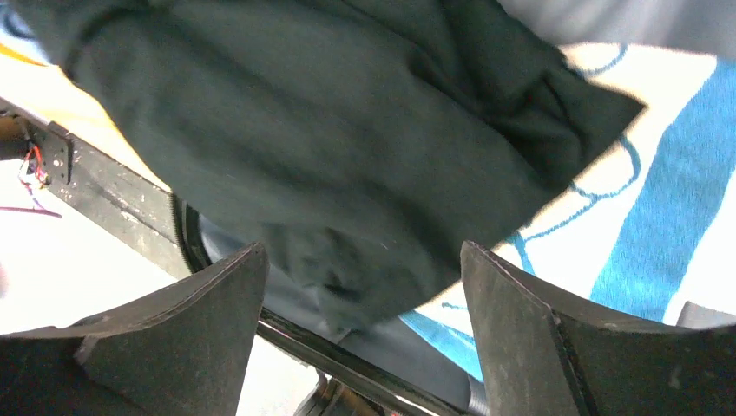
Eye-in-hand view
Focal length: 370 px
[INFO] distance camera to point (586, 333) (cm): 6.4
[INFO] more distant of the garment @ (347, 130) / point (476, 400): point (476, 400)
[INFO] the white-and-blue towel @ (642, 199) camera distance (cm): 23.0
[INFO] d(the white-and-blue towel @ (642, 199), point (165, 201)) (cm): 49.3
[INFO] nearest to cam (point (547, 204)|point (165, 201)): point (547, 204)
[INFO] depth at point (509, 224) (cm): 23.3
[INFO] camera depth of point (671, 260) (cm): 23.4
